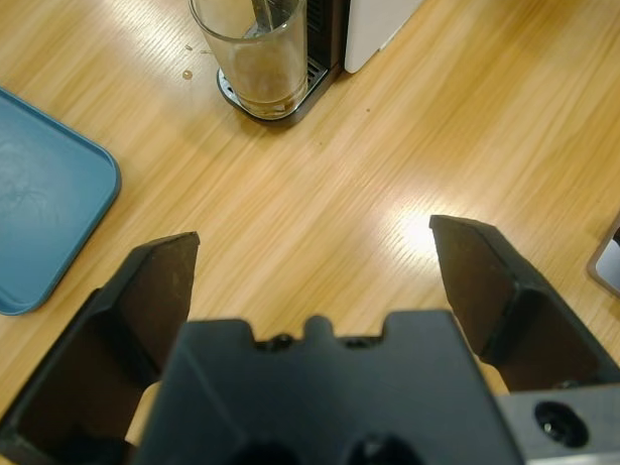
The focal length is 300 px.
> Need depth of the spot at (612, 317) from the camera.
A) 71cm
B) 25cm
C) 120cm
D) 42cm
B)
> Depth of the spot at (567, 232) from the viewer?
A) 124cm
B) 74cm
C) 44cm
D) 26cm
D)
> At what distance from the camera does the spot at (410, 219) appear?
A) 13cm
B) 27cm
B)
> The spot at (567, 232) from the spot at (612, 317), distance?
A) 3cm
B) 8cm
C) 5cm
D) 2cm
B)
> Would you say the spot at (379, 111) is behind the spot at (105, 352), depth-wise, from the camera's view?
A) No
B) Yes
B)
